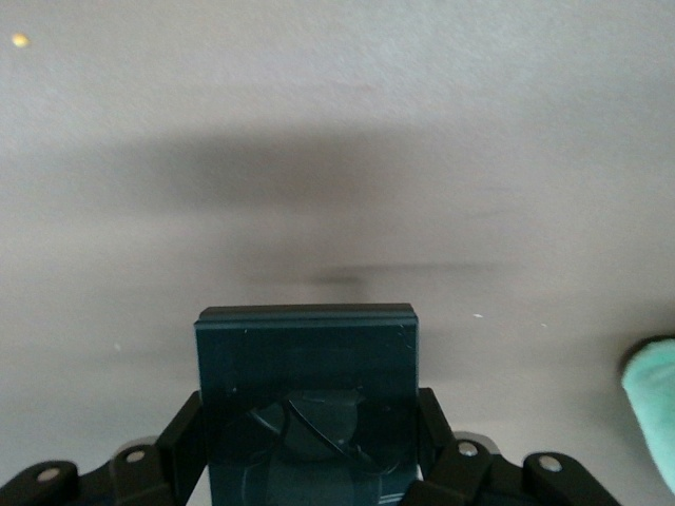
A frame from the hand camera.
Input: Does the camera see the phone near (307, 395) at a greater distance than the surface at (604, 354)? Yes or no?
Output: no
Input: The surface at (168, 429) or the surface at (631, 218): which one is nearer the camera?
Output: Pretty sure it's the surface at (168, 429).
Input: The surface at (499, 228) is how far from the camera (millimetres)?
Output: It's about 170 mm away.
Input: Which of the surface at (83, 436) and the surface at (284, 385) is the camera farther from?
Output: I think the surface at (83, 436).
